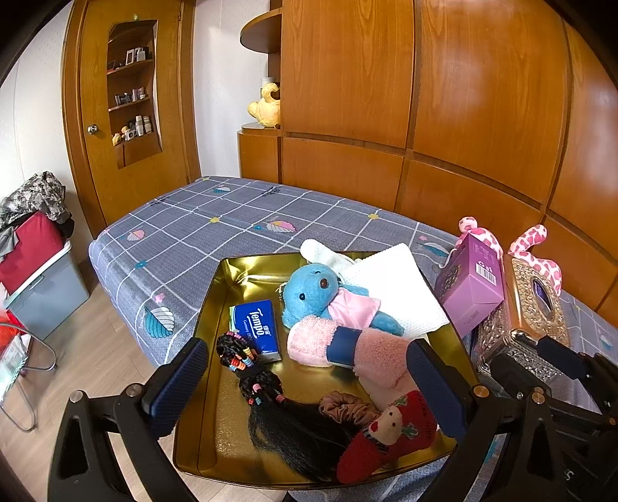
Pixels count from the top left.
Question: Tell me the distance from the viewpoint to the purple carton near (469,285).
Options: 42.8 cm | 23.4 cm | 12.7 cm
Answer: 23.4 cm

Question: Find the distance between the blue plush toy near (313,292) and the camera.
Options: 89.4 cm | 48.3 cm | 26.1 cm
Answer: 26.1 cm

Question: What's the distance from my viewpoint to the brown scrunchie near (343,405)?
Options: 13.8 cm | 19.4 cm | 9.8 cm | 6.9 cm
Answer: 19.4 cm

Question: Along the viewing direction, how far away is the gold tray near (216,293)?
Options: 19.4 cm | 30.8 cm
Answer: 30.8 cm

